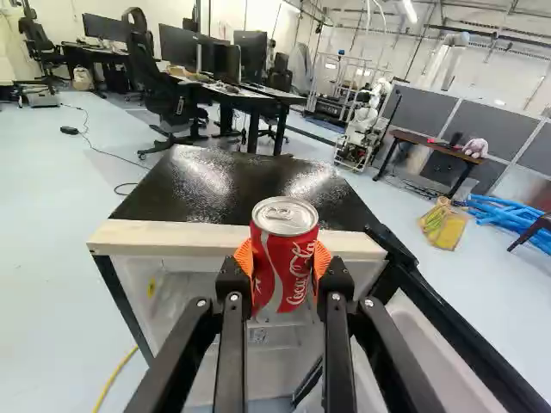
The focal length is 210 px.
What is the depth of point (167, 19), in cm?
454.8
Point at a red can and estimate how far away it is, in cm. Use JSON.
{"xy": [283, 259], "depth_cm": 17.9}
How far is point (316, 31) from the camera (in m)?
6.184
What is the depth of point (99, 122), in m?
2.702
